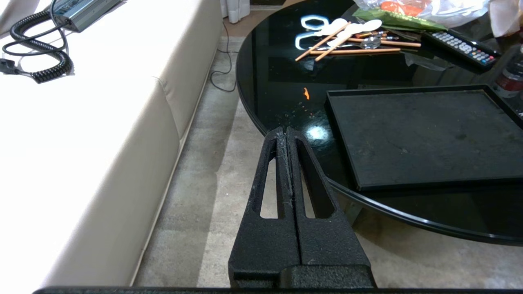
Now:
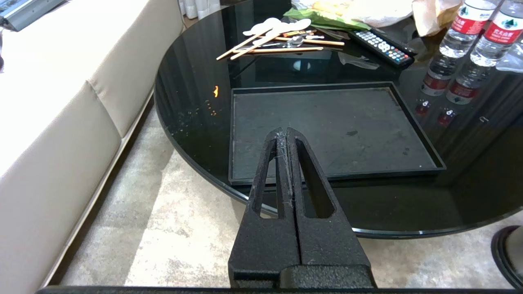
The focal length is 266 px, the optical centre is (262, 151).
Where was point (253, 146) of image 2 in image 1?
[367, 150]
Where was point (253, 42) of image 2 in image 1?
[327, 43]
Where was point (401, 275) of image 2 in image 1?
[477, 279]
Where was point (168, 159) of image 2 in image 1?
[221, 161]
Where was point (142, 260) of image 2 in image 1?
[210, 264]
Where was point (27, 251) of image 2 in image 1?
[119, 256]
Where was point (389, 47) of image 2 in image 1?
[470, 48]
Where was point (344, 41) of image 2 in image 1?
[418, 42]
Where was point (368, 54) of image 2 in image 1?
[446, 56]
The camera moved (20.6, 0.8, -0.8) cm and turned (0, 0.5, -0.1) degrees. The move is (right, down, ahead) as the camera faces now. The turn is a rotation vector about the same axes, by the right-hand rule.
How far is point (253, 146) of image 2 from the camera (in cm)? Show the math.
Match in image 1: (367, 150)
Lens distortion: small
With the camera's turn undone = (367, 150) rotated by (0, -0.5, 0.1) degrees = (364, 150)
Parallax in x = 364 − 253 = 111 px
Pixels from centre = 364 − 262 = 102 px
Depth = (focal length × move right − pixels from centre × move ahead) / parallax = (266 × 20.6 − 102 × (-0.8)) / 111 = (5479.6 − (-81.6)) / 111 = 5561.2 / 111 = 50.1 cm
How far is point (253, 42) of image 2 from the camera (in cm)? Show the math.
Match in image 1: (327, 43)
Lens distortion: small
With the camera's turn undone = (327, 43) rotated by (0, -0.5, 0.1) degrees = (325, 43)
Parallax in x = 325 − 253 = 72 px
Pixels from centre = 325 − 262 = 63 px
Depth = (focal length × move right − pixels from centre × move ahead) / parallax = (266 × 20.6 − 63 × (-0.8)) / 72 = (5479.6 − (-50.4)) / 72 = 5530 / 72 = 76.8 cm
